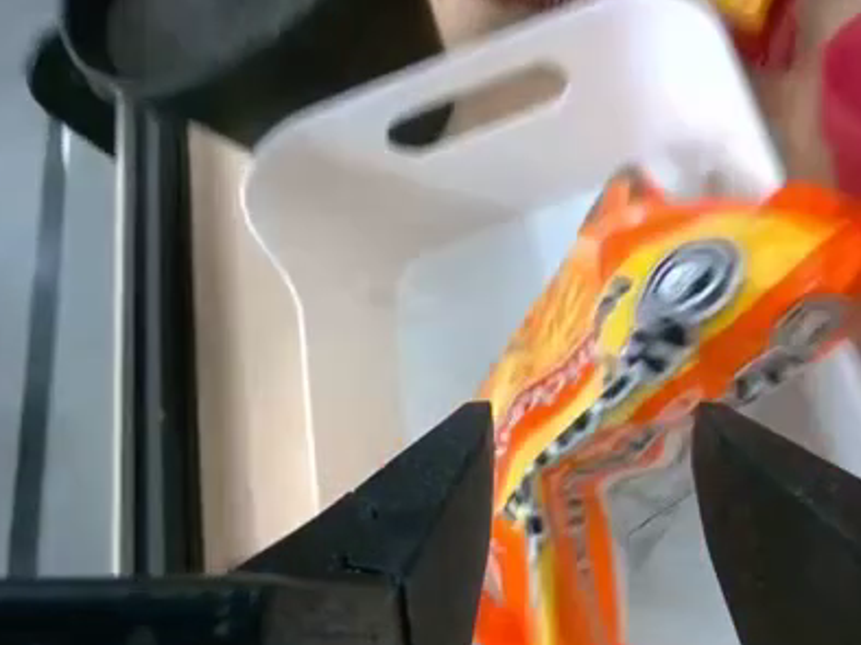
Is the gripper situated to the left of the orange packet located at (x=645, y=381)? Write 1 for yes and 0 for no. 1
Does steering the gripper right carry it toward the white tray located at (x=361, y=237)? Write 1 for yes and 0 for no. 0
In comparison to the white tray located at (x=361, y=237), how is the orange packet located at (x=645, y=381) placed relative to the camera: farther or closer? closer
